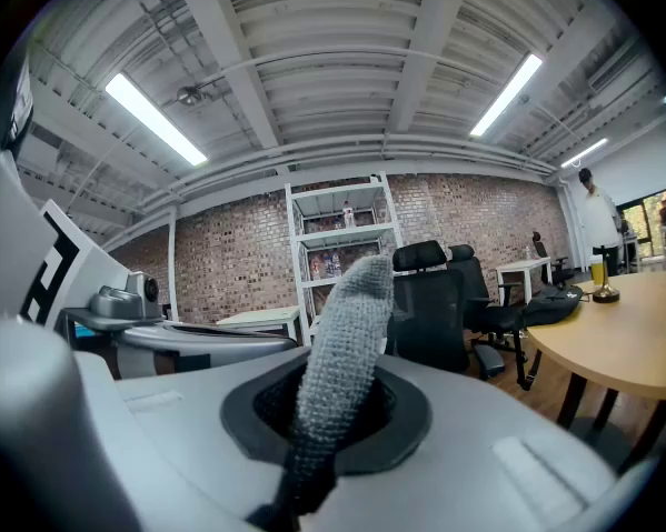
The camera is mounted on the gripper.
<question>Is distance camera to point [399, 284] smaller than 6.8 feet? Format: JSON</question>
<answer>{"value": true}</answer>
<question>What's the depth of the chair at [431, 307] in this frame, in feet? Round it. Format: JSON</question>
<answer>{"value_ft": 3}</answer>
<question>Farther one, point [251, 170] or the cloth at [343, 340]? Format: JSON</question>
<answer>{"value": "point [251, 170]"}</answer>
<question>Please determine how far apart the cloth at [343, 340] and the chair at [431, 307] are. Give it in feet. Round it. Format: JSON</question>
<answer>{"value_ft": 3}</answer>
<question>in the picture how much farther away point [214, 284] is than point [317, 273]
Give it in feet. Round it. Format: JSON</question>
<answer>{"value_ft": 2}</answer>
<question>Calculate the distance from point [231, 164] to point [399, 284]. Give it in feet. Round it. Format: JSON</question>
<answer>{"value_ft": 8}</answer>
